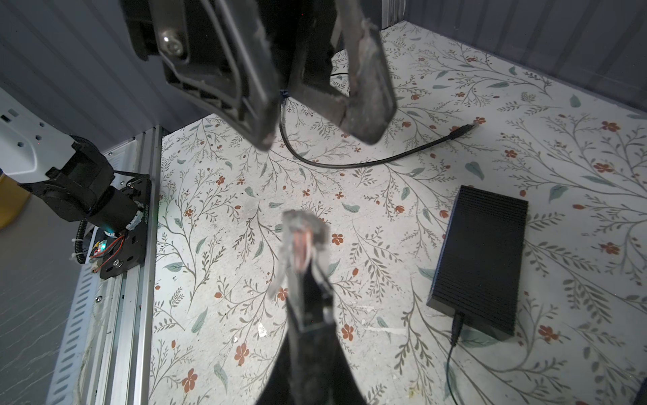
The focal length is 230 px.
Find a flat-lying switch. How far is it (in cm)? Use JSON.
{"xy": [479, 259], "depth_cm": 23.1}
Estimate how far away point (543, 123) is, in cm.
33.2
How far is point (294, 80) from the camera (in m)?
0.119
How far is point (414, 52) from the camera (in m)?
0.519
